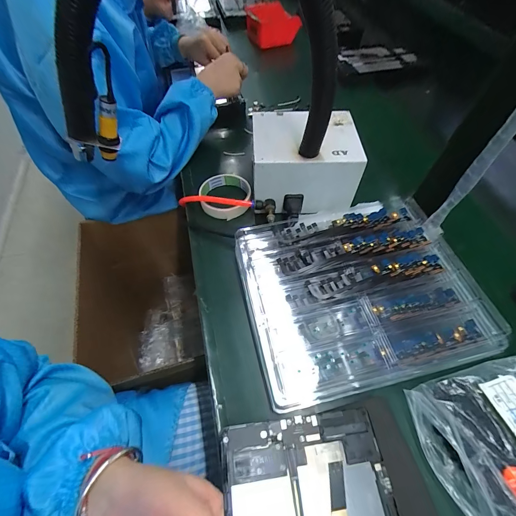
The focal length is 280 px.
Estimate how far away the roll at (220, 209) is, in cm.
47.6
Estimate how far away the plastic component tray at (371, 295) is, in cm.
36.1
